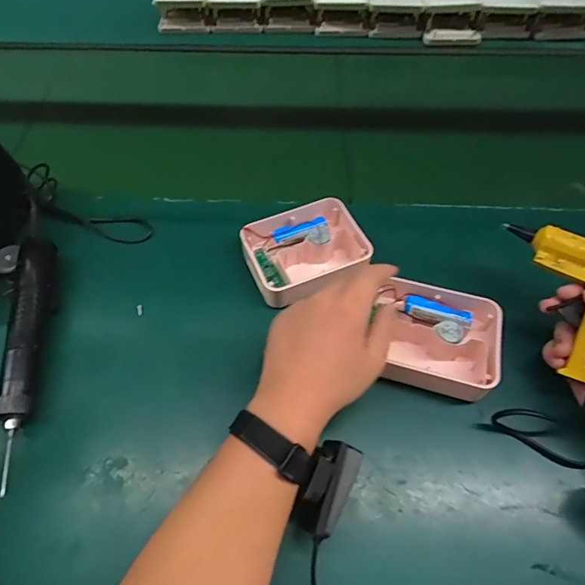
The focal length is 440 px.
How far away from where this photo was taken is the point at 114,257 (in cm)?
51.4

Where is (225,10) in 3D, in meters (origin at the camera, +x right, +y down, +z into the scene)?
(-0.134, -0.560, 0.844)

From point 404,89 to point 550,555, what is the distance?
82.7 cm

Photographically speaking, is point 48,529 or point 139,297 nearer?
point 48,529

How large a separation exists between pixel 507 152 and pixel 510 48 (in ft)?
0.71

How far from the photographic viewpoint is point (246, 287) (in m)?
0.50

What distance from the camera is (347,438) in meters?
0.41

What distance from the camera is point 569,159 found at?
744 mm

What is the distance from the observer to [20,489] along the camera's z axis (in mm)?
378

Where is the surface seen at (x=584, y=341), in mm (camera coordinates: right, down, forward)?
(266, 44, 417)

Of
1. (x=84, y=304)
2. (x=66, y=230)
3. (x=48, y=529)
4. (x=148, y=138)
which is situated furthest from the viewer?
(x=148, y=138)

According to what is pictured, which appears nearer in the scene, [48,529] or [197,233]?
[48,529]

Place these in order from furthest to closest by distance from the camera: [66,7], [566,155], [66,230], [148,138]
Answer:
[66,7]
[566,155]
[148,138]
[66,230]

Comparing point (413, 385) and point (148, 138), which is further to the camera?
point (148, 138)

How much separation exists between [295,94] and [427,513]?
0.83 metres

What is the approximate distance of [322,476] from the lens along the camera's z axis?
0.34m

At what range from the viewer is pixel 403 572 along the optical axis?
37.3 centimetres

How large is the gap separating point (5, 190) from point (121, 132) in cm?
21.0

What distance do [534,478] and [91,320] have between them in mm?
462

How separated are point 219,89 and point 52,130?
15.95 inches

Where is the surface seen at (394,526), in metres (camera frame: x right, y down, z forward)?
(0.087, 0.201, 0.390)

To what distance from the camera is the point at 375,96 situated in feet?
3.07

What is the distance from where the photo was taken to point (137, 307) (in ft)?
1.59
